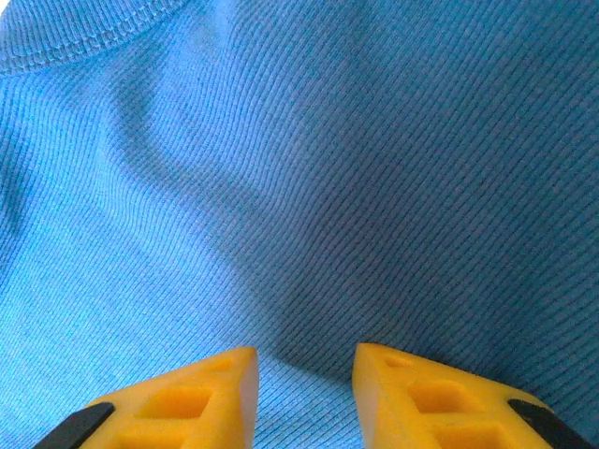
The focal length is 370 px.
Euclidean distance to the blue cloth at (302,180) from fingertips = 0.047 m.
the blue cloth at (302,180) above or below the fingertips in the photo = Above.
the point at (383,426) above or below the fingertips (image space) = Below.
